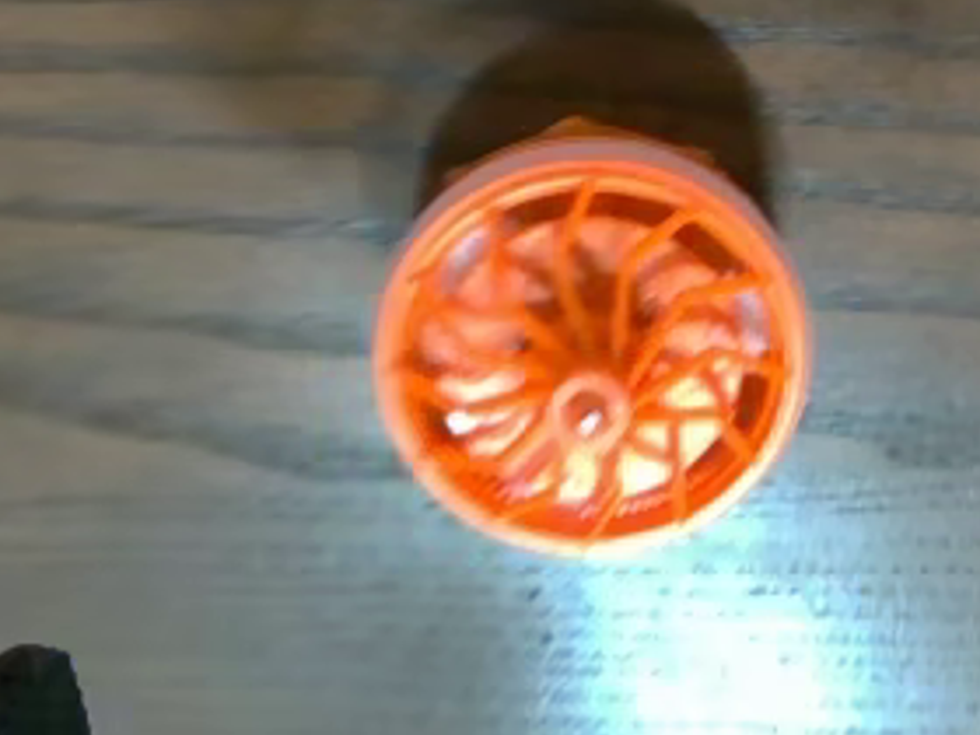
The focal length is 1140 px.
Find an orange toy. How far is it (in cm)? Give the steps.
Location: (589, 355)
Opposite edges: (438, 497), (740, 195)
Size in the image = √((740 − 438)² + (497 − 195)²) = 427 px
Real size ≈ 5.1 cm
Distance = focal length × real size ÷ size in the image = 1140 × 5.1 ÷ 427 = 13.6 cm
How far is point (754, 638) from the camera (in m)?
0.173
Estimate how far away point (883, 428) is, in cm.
16.1
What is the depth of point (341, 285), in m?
0.157
